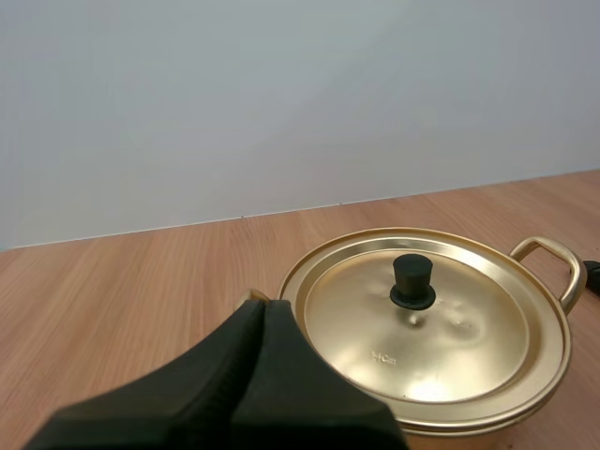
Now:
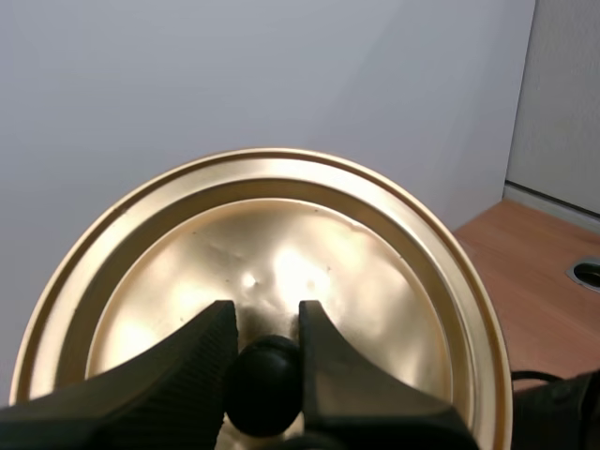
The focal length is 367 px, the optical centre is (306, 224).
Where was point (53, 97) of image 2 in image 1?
out of view
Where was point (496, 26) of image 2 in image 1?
out of view
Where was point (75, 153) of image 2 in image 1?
out of view
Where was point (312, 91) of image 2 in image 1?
out of view
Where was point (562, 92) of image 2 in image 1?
out of view
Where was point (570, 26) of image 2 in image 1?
out of view
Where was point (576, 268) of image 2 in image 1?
out of view
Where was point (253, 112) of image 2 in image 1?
out of view
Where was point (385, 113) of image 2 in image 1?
out of view
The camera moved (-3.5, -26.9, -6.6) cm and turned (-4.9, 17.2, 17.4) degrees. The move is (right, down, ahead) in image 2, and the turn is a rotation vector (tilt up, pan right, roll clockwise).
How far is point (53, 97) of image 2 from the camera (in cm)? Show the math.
In image 1: out of view, so can't triangulate
Depth ≈ 28.1 cm
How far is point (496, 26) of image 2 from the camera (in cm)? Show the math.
In image 1: out of view, so can't triangulate
Depth ≈ 52.8 cm
